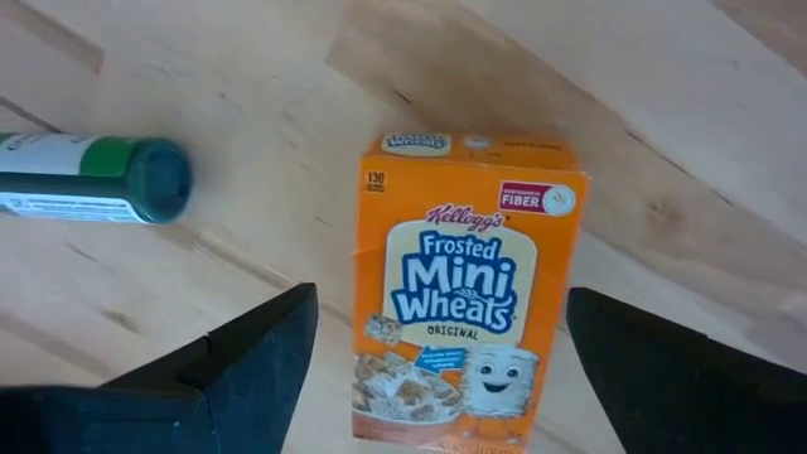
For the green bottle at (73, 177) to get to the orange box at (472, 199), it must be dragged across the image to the right.
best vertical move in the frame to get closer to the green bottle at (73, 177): up
